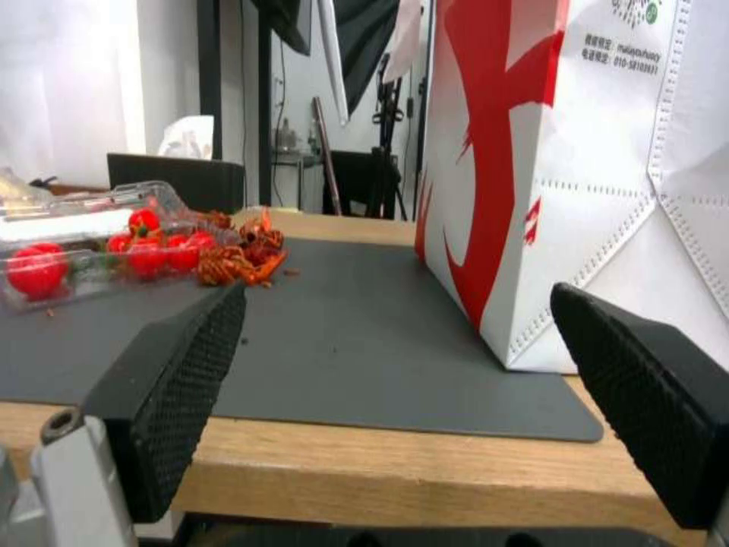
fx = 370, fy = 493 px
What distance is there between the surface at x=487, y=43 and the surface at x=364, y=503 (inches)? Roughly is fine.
10
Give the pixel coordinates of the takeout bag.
x=578, y=166
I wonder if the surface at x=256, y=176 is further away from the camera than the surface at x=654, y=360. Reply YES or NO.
YES
